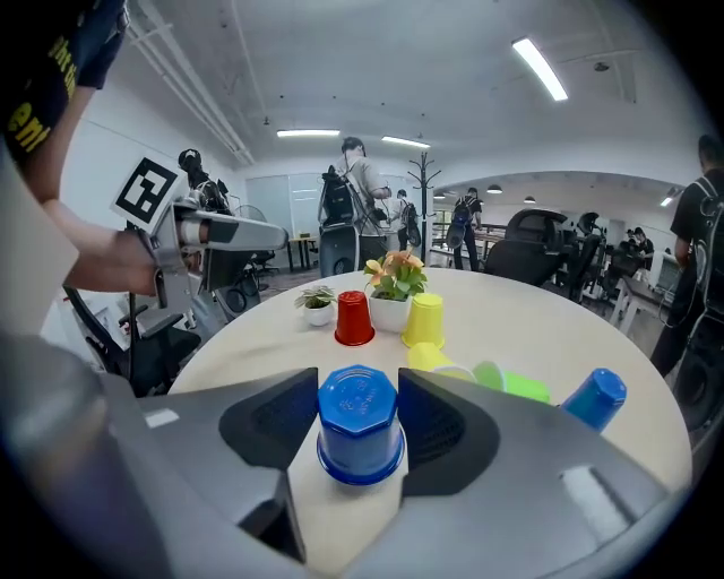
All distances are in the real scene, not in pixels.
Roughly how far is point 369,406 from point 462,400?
5.9cm

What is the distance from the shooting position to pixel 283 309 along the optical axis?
412mm

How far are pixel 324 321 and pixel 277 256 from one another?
4069 mm

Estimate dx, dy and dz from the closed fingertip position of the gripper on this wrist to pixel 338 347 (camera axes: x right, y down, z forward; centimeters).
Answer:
(-3.0, 5.0, 16.8)

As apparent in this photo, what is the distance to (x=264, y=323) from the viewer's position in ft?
1.131

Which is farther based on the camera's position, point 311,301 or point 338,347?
point 311,301

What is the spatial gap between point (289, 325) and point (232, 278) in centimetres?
16.8

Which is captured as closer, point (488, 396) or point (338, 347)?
point (488, 396)

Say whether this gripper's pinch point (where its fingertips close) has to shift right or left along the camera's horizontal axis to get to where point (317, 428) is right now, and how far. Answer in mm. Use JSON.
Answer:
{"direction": "left", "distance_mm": 40}

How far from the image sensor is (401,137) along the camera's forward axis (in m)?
3.032

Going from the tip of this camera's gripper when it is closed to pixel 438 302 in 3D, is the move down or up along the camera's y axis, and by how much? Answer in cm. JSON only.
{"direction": "up", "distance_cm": 2.8}

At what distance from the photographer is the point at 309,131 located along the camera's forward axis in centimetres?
252.7

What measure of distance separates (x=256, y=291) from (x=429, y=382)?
139.5 centimetres

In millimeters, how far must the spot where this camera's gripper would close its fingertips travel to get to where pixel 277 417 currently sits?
53

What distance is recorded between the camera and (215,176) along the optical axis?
90.08 inches

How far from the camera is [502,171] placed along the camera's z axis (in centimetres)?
268.7

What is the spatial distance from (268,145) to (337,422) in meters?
5.088

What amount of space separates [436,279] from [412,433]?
1.855ft

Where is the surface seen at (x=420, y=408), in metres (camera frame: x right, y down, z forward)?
(0.034, 0.071, 0.083)

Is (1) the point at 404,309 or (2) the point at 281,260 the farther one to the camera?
(2) the point at 281,260

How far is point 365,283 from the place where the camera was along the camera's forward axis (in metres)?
0.581

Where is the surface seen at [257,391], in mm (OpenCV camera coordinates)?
(-49, 50, 66)

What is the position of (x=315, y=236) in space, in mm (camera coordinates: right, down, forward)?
(-1065, -1148, 3822)

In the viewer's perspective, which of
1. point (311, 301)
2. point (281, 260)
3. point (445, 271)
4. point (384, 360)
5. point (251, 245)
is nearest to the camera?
point (251, 245)

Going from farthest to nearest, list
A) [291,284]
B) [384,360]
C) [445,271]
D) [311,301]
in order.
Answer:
[291,284]
[445,271]
[311,301]
[384,360]

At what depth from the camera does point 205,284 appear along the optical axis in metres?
0.175

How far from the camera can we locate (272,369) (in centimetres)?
22.6
